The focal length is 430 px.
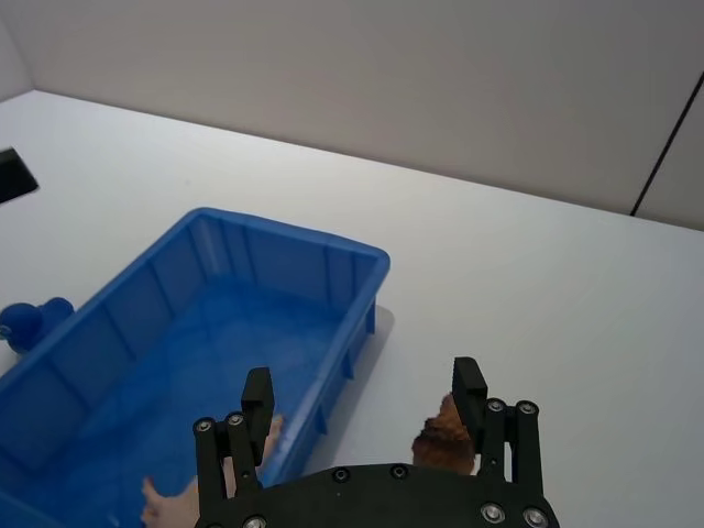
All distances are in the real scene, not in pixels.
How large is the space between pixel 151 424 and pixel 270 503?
235 mm

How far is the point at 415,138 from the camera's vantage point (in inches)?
20.92

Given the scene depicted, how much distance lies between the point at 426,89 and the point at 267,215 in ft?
0.750

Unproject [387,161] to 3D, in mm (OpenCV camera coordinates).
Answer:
(49, -136, 567)

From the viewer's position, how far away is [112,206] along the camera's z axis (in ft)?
1.666

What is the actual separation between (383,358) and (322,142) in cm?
35.5

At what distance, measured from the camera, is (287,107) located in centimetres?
58.3

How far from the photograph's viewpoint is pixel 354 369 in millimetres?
334

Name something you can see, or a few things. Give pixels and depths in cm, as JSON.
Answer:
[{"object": "lion", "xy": [440, 443], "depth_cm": 22.4}, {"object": "blue toy", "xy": [28, 323], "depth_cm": 32.8}]

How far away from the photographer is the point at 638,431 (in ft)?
0.957

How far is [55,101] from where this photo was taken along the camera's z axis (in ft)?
2.423

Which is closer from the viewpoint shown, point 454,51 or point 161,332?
point 161,332

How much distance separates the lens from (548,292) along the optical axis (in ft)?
1.282

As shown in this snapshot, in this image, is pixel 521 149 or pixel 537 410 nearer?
pixel 537 410

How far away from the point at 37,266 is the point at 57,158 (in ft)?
0.762

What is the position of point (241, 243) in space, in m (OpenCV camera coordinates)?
(-0.093, -0.018, 0.370)

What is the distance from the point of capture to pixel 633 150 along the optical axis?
0.435 metres
